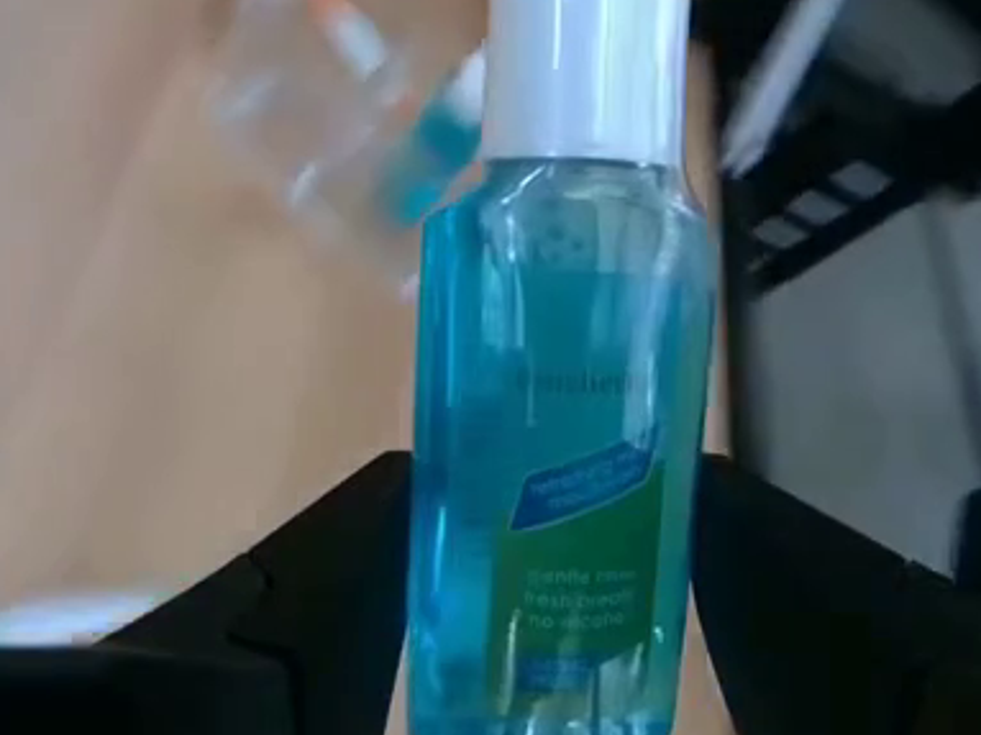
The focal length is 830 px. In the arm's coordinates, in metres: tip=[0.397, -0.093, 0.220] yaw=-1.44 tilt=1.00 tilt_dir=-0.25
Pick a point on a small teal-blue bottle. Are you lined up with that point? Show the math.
Small teal-blue bottle: pixel (567, 254)
Going straight down, the gripper lands at: (545, 488)
Offset right in the picture ~ -0.015 m (measured in the arm's xy plane; from this camera angle, the point appears right of the landing spot)
Offset up in the picture ~ 0.014 m
Picture right, in the arm's axes = (cos(yaw), sin(yaw)) = (cos(-1.44), sin(-1.44)) = (0.130, -0.991)
Picture up, in the arm's axes = (-sin(yaw), cos(yaw)) = (0.991, 0.130)
Move = offset right * picture right + offset up * picture up = -0.015 * (0.130, -0.991) + 0.014 * (0.991, 0.130) = (0.012, 0.017) m
Goal = tip + move = (0.397, -0.093) + (0.012, 0.017) = (0.409, -0.076) m
Length of the move = sqrt(0.012**2 + 0.017**2) = 0.021 m
Lined up (within 0.02 m)? 0.021 >= 0.02, so no
